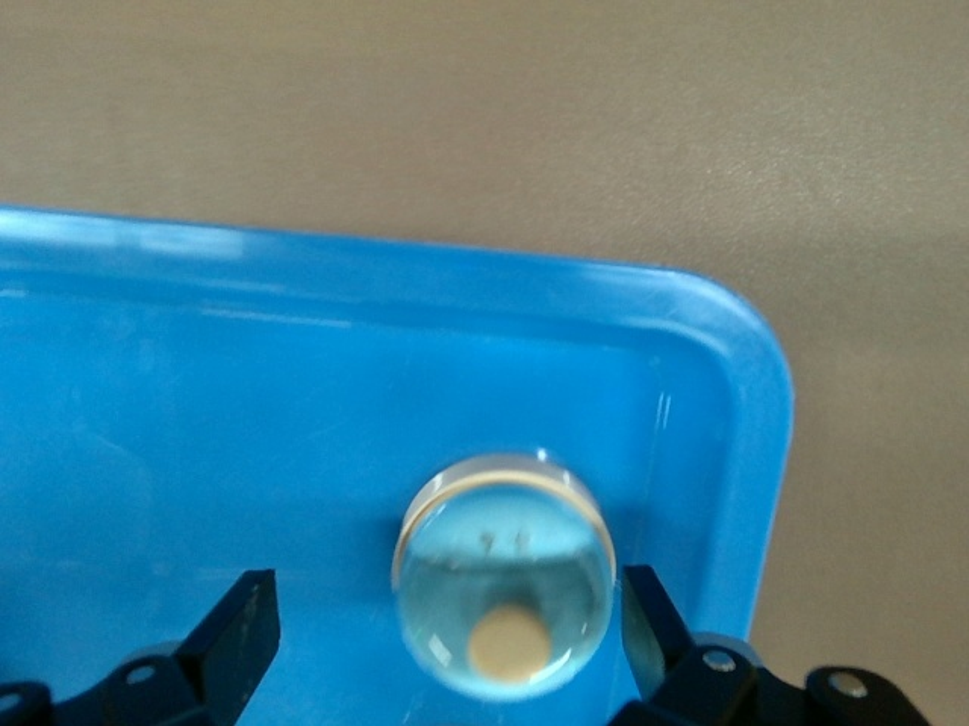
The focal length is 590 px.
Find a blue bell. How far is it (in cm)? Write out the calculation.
Location: (503, 575)
Endpoints: (479, 456), (530, 696)
Apparent span = √((530 − 479)² + (696 − 456)²) = 245 px
Physical span ≈ 6.2 cm
Depth = focal length × physical span / apparent span = 590 × 6.2 / 245 = 14.9 cm
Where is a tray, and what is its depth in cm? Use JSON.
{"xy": [727, 456], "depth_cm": 14.4}
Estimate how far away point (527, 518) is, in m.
0.15
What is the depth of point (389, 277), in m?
0.14
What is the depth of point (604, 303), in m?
0.14
